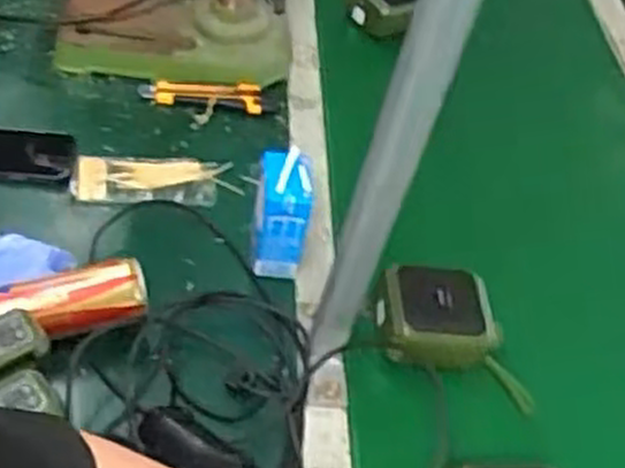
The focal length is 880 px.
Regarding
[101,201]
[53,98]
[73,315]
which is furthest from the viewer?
[53,98]

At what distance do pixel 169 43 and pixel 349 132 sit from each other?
310 millimetres

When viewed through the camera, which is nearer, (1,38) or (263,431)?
(263,431)

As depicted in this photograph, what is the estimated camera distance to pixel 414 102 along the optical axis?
60.3cm

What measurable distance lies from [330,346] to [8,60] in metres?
0.543

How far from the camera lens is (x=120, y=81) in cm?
102.6

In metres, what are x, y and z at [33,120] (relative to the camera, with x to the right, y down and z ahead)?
(-0.319, -0.130, 0.976)

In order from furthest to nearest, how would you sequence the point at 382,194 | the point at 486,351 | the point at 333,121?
the point at 333,121, the point at 486,351, the point at 382,194

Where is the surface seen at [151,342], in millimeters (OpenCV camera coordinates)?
(-146, 99, 795)

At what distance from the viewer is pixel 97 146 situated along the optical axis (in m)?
0.965

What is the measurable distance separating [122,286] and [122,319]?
0.029 m

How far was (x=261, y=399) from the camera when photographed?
759mm

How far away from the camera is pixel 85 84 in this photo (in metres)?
1.018

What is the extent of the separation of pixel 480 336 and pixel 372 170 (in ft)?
0.756

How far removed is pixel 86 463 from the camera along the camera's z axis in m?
0.375

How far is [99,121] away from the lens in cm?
98.6

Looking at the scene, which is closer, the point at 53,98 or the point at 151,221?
the point at 151,221

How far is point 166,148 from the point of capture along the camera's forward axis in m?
0.977

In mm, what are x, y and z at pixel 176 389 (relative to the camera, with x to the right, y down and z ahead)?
(-117, 133, 756)

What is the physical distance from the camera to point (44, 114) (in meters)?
0.984

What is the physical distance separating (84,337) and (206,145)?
31.4 centimetres

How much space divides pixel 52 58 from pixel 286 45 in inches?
11.18

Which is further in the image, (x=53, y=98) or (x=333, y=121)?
(x=333, y=121)
